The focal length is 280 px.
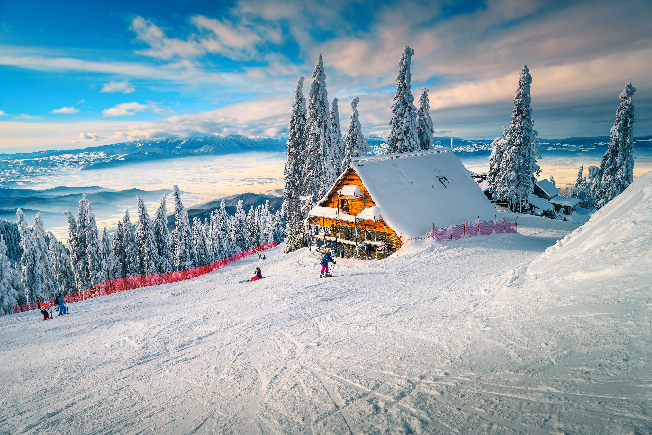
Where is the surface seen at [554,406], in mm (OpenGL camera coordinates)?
(3450, -2843, -4168)

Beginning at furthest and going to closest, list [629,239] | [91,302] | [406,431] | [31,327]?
[91,302] → [31,327] → [629,239] → [406,431]

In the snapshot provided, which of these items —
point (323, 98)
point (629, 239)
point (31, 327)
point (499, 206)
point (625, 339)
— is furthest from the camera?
point (499, 206)

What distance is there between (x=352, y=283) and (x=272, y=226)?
5746 cm

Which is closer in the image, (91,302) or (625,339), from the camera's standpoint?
(625,339)

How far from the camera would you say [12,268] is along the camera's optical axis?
99.7ft

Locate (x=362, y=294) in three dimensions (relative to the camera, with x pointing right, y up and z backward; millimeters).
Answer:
(1544, -3273, -11828)

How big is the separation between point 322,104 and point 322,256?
17.3m

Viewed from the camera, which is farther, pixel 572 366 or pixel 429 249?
pixel 429 249

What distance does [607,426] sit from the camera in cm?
363

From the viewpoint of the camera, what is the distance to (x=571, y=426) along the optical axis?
12.3 feet

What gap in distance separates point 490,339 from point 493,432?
3017 mm

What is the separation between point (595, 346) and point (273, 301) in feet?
33.7

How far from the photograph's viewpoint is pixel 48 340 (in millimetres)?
11211

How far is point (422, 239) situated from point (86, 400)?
56.2 feet

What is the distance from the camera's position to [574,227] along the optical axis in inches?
1039

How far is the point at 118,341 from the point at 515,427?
11.7 metres

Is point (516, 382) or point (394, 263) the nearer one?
point (516, 382)

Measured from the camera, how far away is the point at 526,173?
3256 centimetres

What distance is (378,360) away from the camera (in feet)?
20.9

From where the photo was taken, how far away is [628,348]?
4887 mm

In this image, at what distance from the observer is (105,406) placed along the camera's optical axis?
595 centimetres

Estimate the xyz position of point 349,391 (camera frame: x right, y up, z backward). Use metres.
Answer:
(0.46, -3.38, -5.38)
